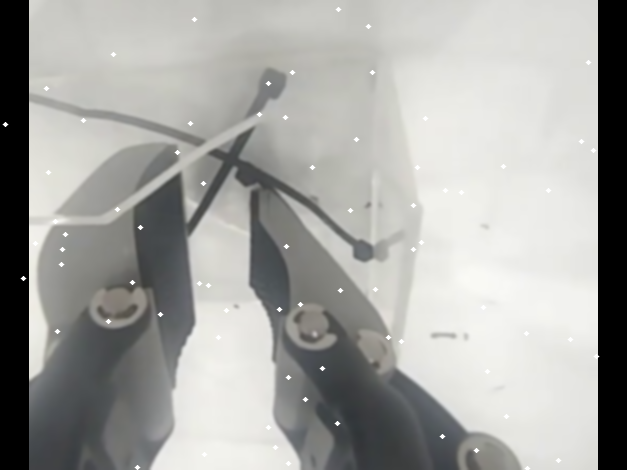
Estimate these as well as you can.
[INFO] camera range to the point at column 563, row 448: 9.7 in.
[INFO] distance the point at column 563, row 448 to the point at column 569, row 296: 4.8 in.
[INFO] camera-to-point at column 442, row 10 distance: 3.7 in.
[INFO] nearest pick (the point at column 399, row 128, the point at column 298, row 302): The point at column 298, row 302.
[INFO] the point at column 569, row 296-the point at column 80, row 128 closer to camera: The point at column 80, row 128.
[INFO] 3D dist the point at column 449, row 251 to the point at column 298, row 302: 2.6 in.
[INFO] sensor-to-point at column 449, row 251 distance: 5.7 in.
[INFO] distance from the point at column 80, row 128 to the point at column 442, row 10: 3.2 in.
